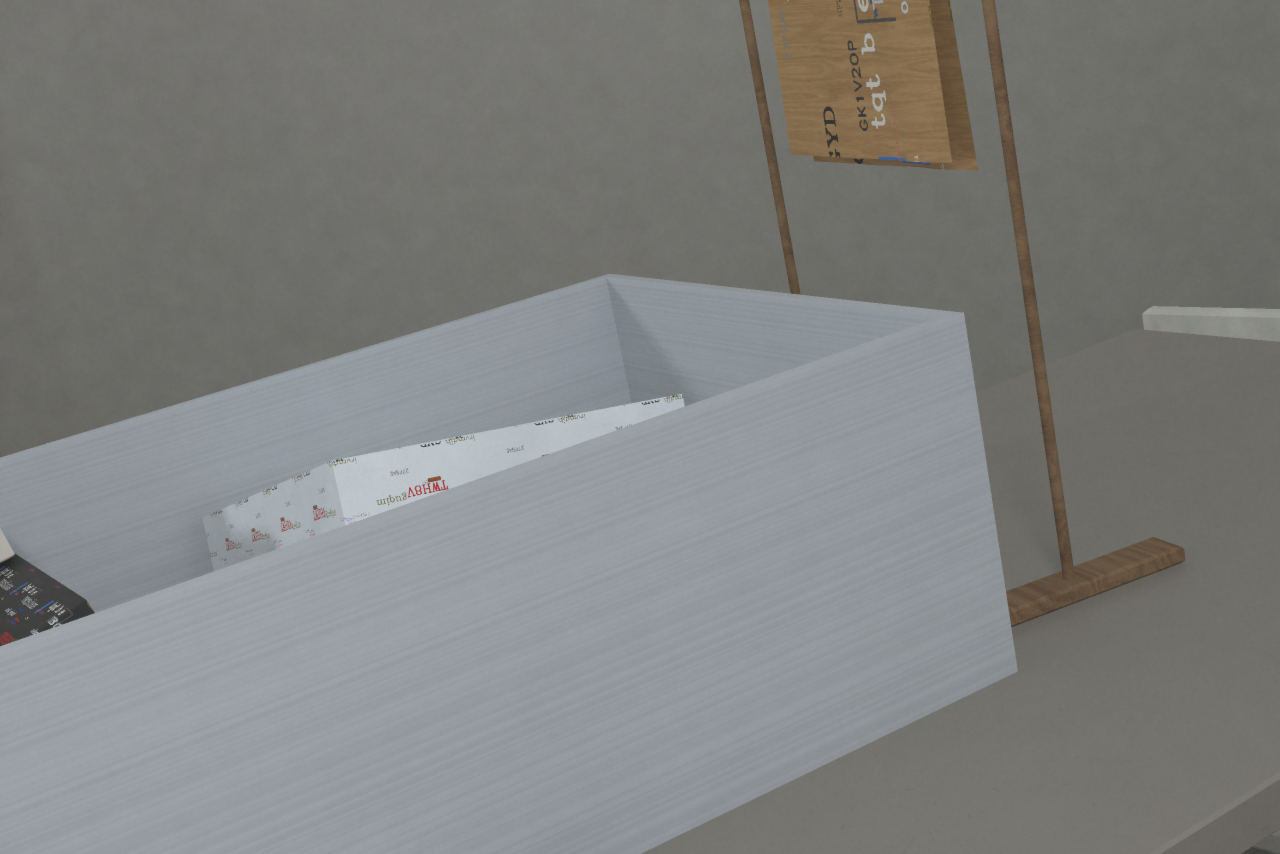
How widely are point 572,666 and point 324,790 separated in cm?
13.8

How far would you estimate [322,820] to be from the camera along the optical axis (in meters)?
0.829

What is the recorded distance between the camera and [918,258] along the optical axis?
4.237 metres

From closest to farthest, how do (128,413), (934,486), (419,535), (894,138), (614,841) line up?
(419,535), (614,841), (934,486), (894,138), (128,413)

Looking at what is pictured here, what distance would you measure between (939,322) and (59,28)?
3670 mm

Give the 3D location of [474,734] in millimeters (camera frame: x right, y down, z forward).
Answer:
(-81, 150, 865)

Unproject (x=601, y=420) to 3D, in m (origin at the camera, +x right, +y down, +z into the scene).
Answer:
(-0.021, -0.004, 0.979)

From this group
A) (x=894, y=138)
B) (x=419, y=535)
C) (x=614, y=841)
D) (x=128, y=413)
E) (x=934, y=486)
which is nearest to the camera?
(x=419, y=535)

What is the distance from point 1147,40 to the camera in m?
4.072

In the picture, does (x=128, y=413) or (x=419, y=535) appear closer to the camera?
(x=419, y=535)

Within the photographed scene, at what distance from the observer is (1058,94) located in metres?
4.116

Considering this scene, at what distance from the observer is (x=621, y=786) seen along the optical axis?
91.3 centimetres

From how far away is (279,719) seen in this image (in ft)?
2.663

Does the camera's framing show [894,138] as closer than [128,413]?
Yes

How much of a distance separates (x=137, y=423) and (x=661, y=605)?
16.85 inches

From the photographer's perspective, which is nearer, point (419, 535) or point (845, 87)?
point (419, 535)

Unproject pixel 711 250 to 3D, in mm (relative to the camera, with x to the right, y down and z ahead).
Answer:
(172, -424, 4257)

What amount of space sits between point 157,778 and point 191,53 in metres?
3.662

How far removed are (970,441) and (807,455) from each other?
0.374 ft

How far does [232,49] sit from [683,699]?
3559 mm

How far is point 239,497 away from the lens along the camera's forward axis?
1.197 m

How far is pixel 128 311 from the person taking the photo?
4373 millimetres

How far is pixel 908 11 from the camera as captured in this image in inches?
43.65
